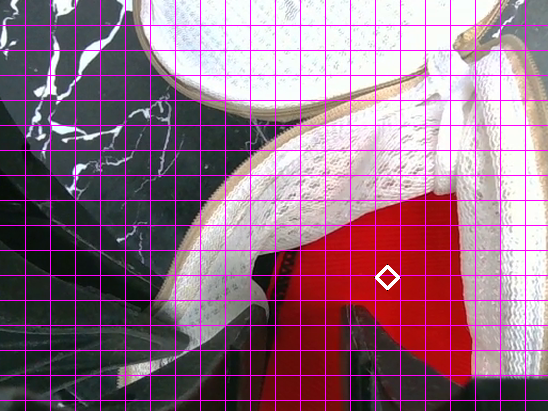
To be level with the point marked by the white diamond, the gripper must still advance 1 cm.
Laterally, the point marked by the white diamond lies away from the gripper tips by 3 cm to the right.
